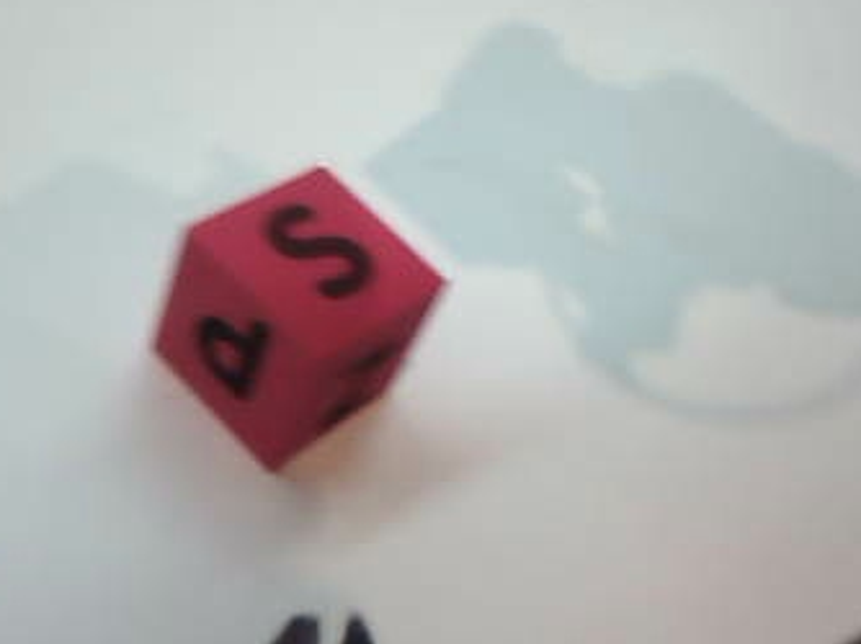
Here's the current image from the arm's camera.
- gripper aperture needed for the red block near [297, 312] (cm)? No need to be exact. Say it as you would aloud.
- seven centimetres
- What's the range from the camera to the red block near [297, 312] (cm)? No need to be exact. Say it as you would aloud.
- thirty centimetres
